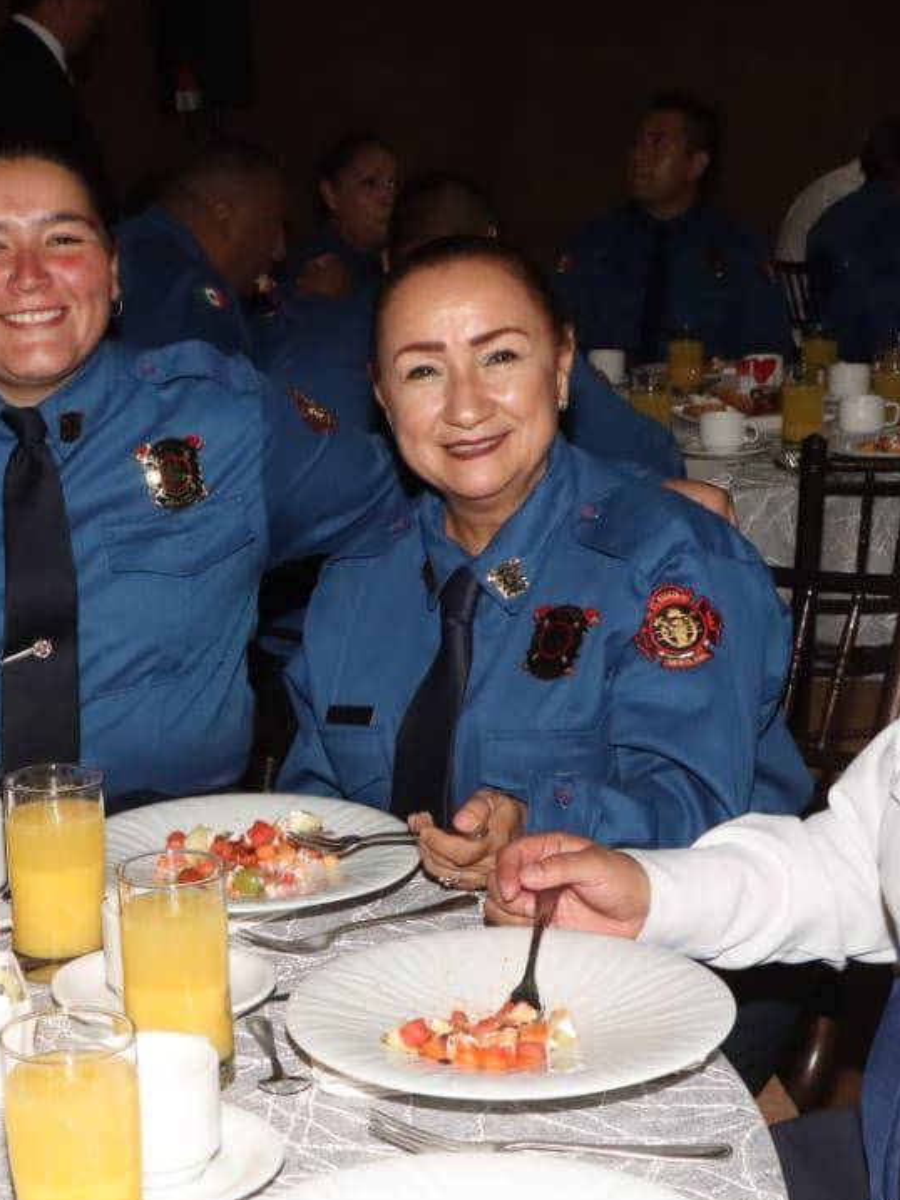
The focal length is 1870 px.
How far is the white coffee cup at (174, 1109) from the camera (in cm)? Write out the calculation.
Edges: (179, 1032), (179, 1185)
Real size ≈ 10.9 cm
Size in the image = 1185 - 1032 = 153 px
Distance = focal length × real size / size in the image = 1870 × 10.9 / 153 = 133.2 cm
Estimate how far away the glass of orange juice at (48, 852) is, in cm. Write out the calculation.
Edges: (52, 763), (62, 962)
Real size ≈ 18.8 cm
Size in the image = √((62 - 52)² + (962 - 763)²) = 199 px
Distance = focal length × real size / size in the image = 1870 × 18.8 / 199 = 176.7 cm
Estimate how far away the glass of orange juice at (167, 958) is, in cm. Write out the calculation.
Edges: (213, 858), (223, 1066)
Real size ≈ 17.0 cm
Size in the image = √((223 - 213)² + (1066 - 858)²) = 208 px
Distance = focal length × real size / size in the image = 1870 × 17.0 / 208 = 152.8 cm
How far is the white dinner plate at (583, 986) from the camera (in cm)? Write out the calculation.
Edges: (282, 1017), (738, 1014)
Real size ≈ 40.2 cm
Size in the image = √((738 - 282)² + (1017 - 1014)²) = 456 px
Distance = focal length × real size / size in the image = 1870 × 40.2 / 456 = 164.9 cm
